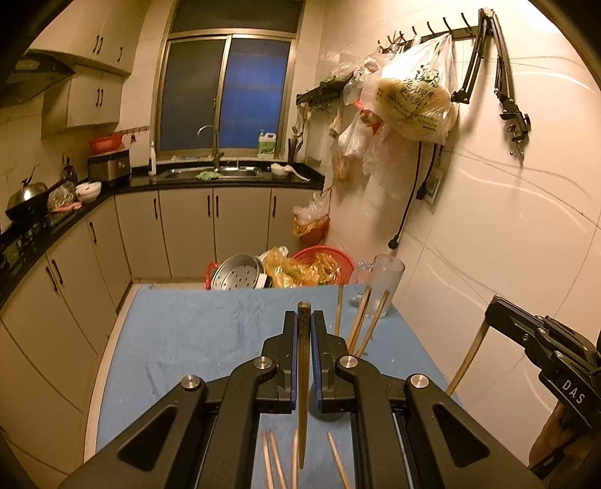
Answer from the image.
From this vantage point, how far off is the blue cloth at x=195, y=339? 0.43 meters
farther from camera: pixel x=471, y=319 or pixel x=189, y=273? pixel x=189, y=273
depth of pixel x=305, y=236 1.40 meters
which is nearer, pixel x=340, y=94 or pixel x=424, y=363 pixel x=424, y=363
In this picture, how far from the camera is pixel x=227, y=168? 1.58 meters
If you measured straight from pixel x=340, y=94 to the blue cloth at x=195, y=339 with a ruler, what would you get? 1.32 meters
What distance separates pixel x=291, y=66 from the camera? 1.42 meters
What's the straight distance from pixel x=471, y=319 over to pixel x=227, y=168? 1.71 meters
